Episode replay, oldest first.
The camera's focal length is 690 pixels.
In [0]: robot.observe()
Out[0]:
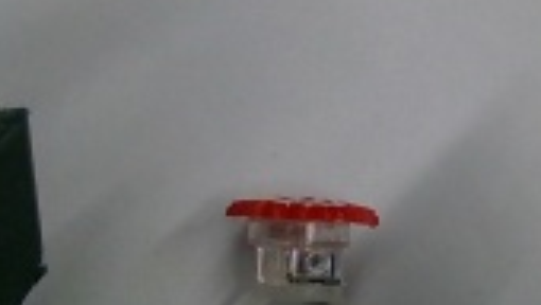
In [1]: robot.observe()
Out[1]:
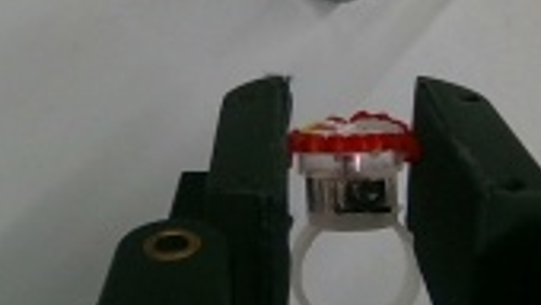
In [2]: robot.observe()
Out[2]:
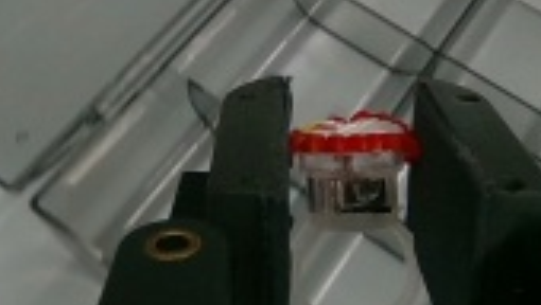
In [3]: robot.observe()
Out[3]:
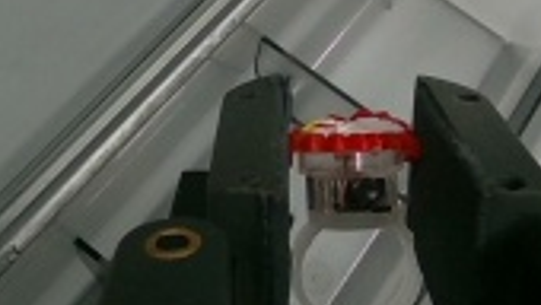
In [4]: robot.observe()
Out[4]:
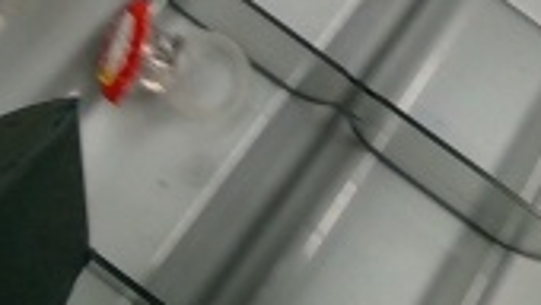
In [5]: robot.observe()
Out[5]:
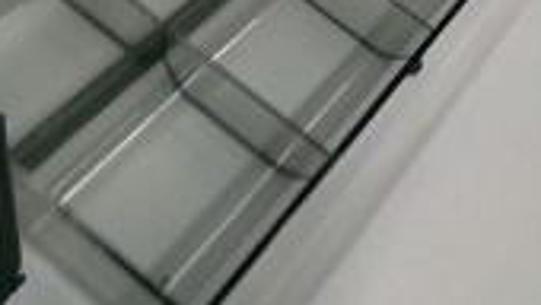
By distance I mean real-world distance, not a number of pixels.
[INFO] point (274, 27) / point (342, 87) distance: 0.03 m
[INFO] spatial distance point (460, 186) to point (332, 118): 0.05 m
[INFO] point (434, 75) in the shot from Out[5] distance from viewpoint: 0.24 m
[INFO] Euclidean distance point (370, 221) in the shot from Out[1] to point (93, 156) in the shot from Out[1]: 0.10 m
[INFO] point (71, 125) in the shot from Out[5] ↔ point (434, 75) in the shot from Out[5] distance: 0.12 m
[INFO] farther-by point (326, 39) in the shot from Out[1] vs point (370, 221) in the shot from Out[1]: 0.10 m
